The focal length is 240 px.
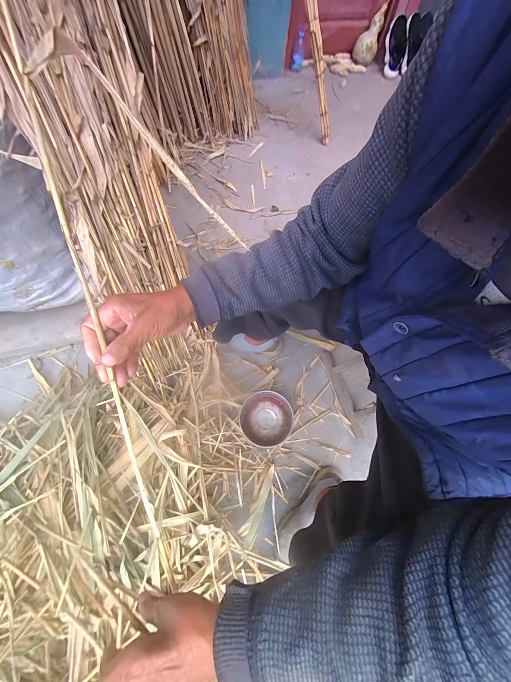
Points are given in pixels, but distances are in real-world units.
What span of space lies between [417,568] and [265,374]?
0.645 m

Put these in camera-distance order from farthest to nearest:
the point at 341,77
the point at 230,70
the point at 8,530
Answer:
the point at 341,77, the point at 230,70, the point at 8,530

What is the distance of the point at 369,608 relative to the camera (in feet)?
0.705

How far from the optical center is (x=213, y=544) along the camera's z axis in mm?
592

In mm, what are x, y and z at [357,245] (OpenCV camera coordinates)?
(131, -122, 310)

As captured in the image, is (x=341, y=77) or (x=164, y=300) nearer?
(x=164, y=300)

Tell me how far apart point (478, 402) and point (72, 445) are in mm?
755

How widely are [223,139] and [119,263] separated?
3.591ft

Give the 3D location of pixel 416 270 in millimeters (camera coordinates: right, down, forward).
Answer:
(143, -63, 216)

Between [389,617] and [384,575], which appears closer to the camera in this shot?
[389,617]

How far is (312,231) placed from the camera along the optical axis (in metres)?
0.328

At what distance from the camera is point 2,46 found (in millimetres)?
412

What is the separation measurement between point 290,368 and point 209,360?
0.947ft

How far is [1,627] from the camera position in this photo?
46.2 centimetres

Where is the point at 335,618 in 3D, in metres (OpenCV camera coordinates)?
(0.072, 0.250, 0.218)

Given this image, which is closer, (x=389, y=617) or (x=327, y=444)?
(x=389, y=617)

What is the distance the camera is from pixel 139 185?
0.604 m

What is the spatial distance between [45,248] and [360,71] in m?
2.026

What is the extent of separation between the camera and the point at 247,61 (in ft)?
3.453

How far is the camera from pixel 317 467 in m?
0.748

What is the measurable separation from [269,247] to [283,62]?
1.817m

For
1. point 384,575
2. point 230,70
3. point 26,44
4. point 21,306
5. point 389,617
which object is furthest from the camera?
point 230,70

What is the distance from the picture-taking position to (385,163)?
0.757 ft
